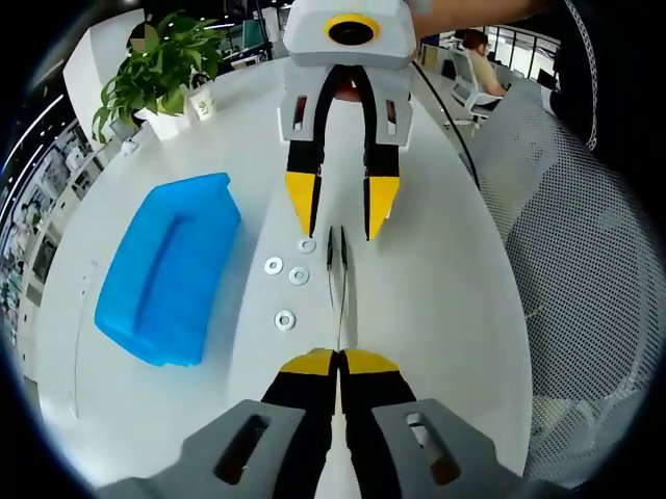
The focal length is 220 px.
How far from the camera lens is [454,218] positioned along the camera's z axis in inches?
7.60

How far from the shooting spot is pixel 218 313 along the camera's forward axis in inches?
6.19

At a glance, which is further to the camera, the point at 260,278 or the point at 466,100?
the point at 466,100

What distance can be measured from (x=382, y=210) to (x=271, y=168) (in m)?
0.17

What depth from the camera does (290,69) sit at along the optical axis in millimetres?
108

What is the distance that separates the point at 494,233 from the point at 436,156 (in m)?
0.13

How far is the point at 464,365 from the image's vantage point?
4.86 inches

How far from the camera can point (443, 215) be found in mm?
196

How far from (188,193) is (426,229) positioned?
24.0 centimetres

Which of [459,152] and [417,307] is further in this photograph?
[459,152]

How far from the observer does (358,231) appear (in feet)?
0.63

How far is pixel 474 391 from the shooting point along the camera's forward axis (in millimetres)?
111

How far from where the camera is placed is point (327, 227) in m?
0.20

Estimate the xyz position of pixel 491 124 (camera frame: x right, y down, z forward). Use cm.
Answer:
(20.1, -16.5, 19.7)

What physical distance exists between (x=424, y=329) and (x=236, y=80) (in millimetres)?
1147

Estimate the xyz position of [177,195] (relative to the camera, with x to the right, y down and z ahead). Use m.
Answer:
(-0.175, -0.061, 0.189)

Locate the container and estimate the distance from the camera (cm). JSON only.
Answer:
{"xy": [168, 274], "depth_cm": 17.6}

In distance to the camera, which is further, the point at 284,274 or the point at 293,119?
the point at 284,274

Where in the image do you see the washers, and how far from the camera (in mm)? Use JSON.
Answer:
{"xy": [283, 318], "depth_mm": 154}
